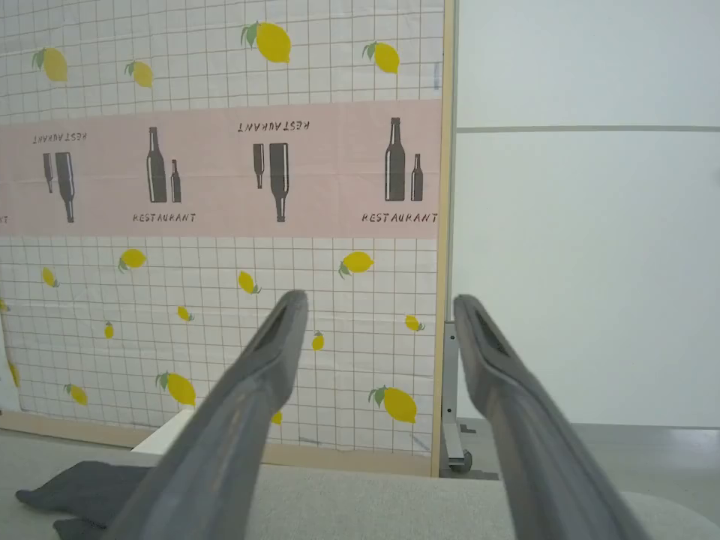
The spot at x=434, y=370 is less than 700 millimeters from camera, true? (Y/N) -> N
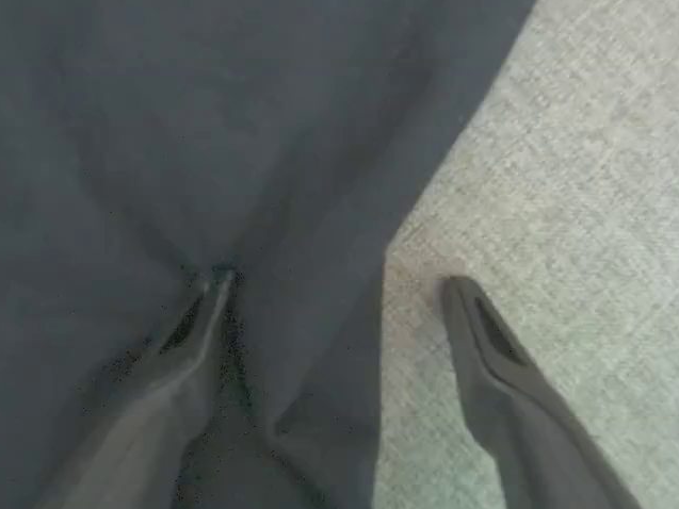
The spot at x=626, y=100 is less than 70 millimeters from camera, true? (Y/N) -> N
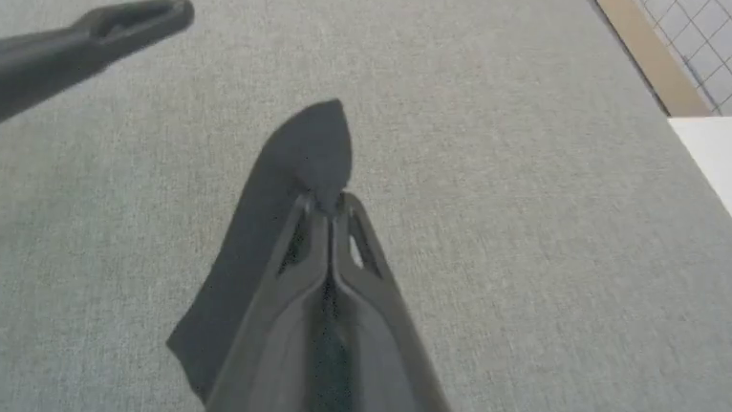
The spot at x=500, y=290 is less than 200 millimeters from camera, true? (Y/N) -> N
